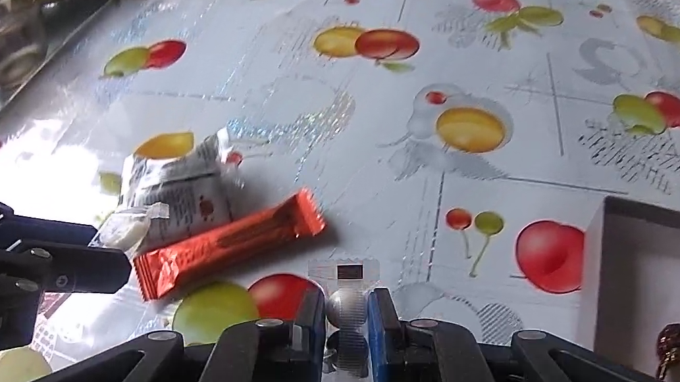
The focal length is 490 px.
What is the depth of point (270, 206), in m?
0.311
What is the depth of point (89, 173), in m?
0.359
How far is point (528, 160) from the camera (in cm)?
34.5
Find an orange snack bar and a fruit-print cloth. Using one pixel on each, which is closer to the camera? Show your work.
Orange snack bar: pixel (164, 268), depth ≈ 28.6 cm
Fruit-print cloth: pixel (457, 105), depth ≈ 39.1 cm
Depths: 28.6 < 39.1
Closer to the camera: orange snack bar
